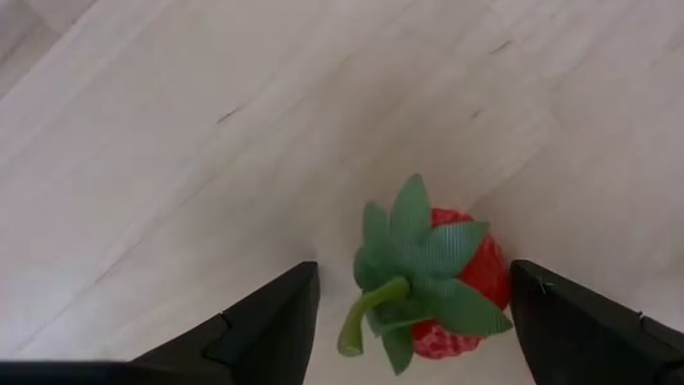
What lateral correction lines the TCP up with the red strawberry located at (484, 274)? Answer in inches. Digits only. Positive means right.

+0.7

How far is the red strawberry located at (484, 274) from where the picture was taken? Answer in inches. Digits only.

3.6

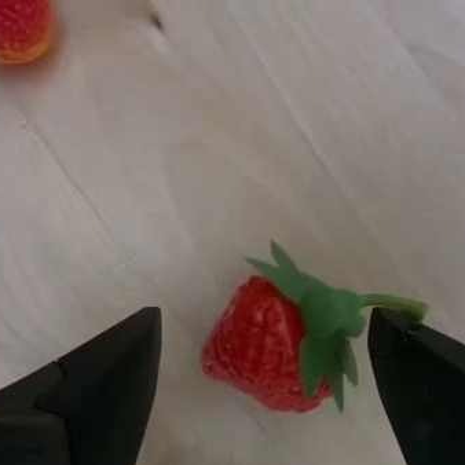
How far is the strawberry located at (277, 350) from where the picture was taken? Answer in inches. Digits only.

3.7

